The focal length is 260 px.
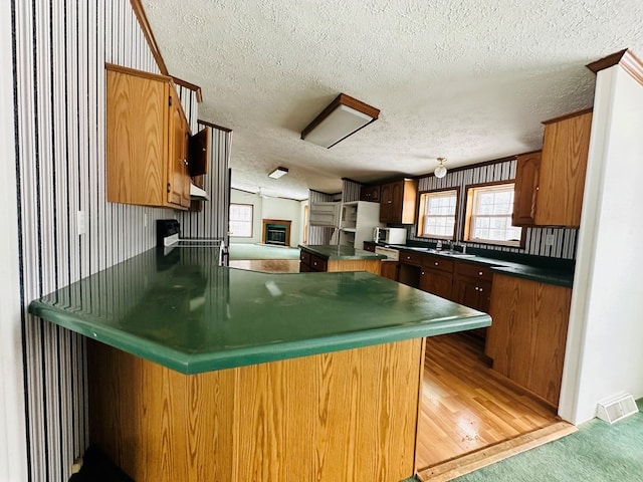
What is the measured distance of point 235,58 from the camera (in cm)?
193

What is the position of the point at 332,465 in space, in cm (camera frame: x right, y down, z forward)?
(4, 88, 103)

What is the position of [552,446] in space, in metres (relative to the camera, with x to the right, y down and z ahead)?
(1.36, 1.21, 1.54)

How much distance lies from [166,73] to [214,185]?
167cm

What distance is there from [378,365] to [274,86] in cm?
231

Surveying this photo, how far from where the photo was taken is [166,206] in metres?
1.51

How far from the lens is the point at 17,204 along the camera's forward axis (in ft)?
2.38

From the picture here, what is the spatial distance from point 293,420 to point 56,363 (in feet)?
2.73

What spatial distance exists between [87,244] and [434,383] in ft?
8.00

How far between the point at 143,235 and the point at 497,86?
2934 mm

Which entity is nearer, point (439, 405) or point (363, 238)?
point (439, 405)

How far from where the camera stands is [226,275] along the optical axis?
1363 millimetres

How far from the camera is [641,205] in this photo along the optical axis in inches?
72.2

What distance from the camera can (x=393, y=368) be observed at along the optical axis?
107cm

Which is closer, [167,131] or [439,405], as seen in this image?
[167,131]

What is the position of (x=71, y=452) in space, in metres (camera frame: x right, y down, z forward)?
(-0.93, 0.79, 0.97)

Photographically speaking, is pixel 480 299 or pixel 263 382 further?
pixel 480 299

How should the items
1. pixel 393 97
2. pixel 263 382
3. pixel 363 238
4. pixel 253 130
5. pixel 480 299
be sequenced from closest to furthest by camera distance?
pixel 263 382, pixel 393 97, pixel 480 299, pixel 253 130, pixel 363 238

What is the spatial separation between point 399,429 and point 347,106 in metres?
2.33

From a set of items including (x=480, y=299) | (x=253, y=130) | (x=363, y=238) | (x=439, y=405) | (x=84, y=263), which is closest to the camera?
(x=84, y=263)

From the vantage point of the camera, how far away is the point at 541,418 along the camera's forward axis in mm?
1771

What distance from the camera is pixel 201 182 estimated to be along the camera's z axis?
330 centimetres

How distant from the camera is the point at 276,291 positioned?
3.51ft
